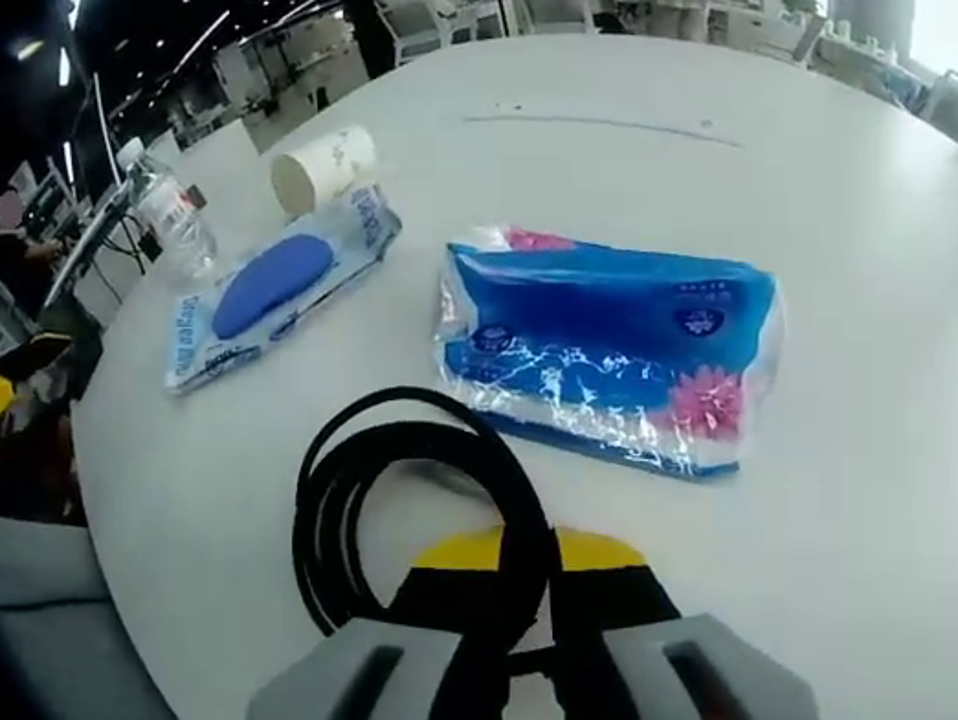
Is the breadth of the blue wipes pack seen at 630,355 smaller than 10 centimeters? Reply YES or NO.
YES.
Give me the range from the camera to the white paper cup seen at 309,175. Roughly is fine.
Approximately 24 centimeters.
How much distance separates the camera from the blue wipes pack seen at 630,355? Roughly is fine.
Approximately 15 centimeters.
